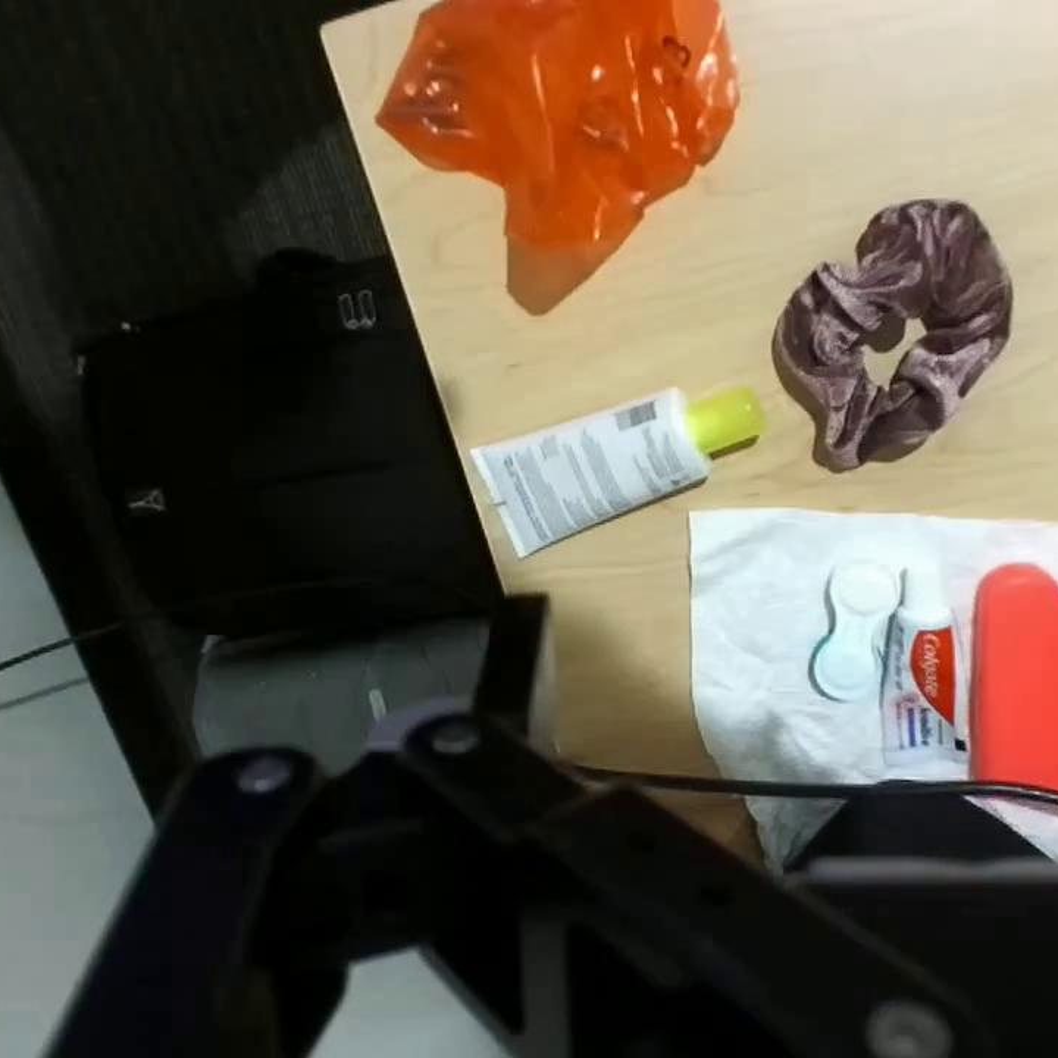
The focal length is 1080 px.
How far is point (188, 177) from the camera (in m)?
1.20
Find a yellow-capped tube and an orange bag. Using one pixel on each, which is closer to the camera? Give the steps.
Yellow-capped tube: pixel (613, 462), depth ≈ 45.2 cm
Orange bag: pixel (570, 119), depth ≈ 40.3 cm
Depths: 40.3 < 45.2
Answer: orange bag
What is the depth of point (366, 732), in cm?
114.5
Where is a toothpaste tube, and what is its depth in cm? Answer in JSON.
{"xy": [926, 684], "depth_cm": 47.8}
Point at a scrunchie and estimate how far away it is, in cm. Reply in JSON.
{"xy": [901, 331], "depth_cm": 44.7}
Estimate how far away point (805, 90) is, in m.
0.42
